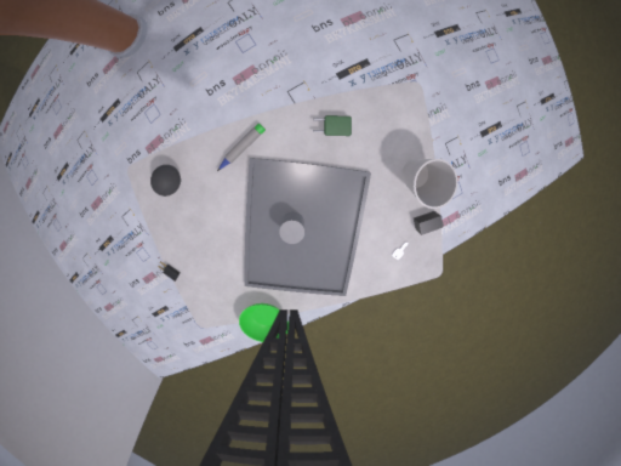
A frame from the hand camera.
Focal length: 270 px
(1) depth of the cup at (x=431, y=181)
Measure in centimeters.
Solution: 43.9
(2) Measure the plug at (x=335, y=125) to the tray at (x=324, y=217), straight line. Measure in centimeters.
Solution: 16.3
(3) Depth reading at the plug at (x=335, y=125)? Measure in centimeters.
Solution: 39.8
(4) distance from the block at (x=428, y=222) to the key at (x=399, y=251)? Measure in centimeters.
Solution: 8.5
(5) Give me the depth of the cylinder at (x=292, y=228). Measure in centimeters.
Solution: 43.4
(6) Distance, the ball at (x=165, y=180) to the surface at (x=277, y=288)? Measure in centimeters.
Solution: 29.2
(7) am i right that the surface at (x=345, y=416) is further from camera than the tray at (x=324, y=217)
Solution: yes
